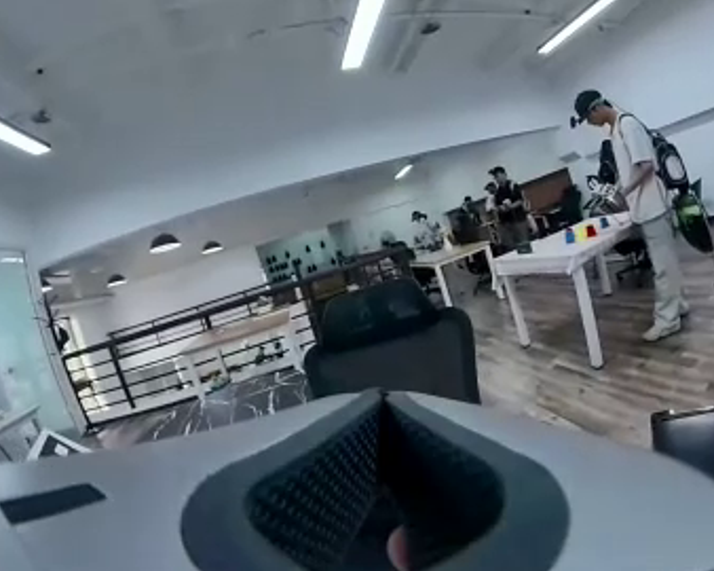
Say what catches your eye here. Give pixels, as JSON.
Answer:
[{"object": "dark railing", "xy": [189, 345]}]

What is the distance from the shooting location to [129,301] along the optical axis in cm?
686.1

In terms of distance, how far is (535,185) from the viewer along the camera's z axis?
18.527 feet

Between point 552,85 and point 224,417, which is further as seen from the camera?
point 552,85

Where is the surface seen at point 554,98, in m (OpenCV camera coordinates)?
(3.813, -3.489, 4.697)

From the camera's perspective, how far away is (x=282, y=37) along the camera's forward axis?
307.9 cm

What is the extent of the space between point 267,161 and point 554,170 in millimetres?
5771

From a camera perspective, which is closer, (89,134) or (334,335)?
(334,335)

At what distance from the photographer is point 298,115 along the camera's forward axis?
3940 mm

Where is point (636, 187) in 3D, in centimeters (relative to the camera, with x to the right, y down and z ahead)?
(191.5, -60.0, 162.0)

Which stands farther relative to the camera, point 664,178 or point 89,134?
point 89,134

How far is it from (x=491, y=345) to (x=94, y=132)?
5.727 m

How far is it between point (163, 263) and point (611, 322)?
8.288 m

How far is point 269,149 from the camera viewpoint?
3915mm

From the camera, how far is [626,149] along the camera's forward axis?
1561 millimetres

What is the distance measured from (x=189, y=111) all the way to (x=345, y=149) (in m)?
2.257

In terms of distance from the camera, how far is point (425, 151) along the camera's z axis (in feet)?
14.150

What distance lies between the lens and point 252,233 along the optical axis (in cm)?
699.6
